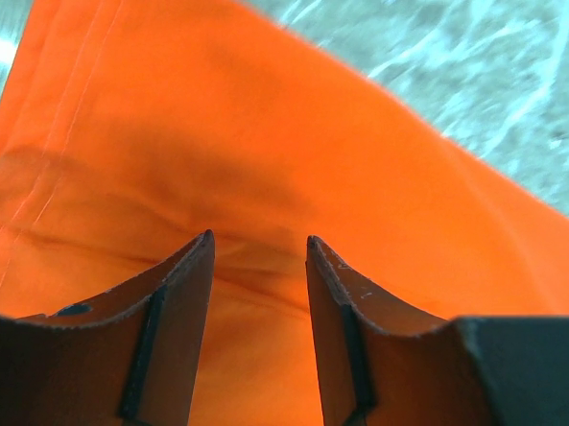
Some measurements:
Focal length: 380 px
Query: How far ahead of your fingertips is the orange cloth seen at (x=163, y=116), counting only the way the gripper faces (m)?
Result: The orange cloth seen at (x=163, y=116) is 0.044 meters ahead.
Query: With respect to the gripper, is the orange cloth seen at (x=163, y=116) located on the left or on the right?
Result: It's left for the orange cloth seen at (x=163, y=116).
